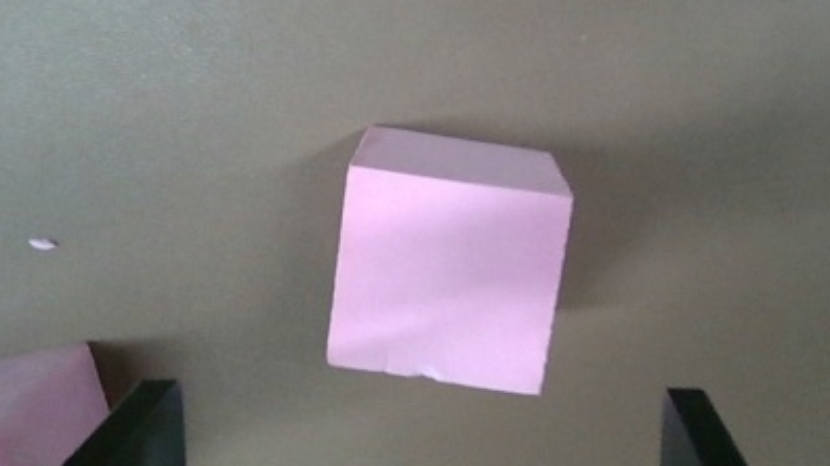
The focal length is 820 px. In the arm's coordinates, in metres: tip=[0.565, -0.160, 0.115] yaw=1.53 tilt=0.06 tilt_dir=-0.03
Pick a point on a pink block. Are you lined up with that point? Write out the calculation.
Pink block: at (452, 246)
Where the gripper would land: (438, 309)
Gap right in the image ≈ 0.004 m
Gap up in the image ≈ 0.018 m
Image right, in the arm's axes = (cos(yaw), sin(yaw)) = (cos(1.53), sin(1.53)) = (0.041, 0.999)
Image up, in the arm's axes = (-sin(yaw), cos(yaw)) = (-0.999, 0.041)
Move = gap right · image right + gap up · image up = 0.004 · (0.041, 0.999) + 0.018 · (-0.999, 0.041) = (-0.018, 0.005) m
Target = tip + move = (0.565, -0.160) + (-0.018, 0.005) = (0.547, -0.155) m
Distance to move = √((-0.018)² + 0.005²) = 0.019 m
Lined up (within 0.02 m)? 0.019 < 0.02, so yes
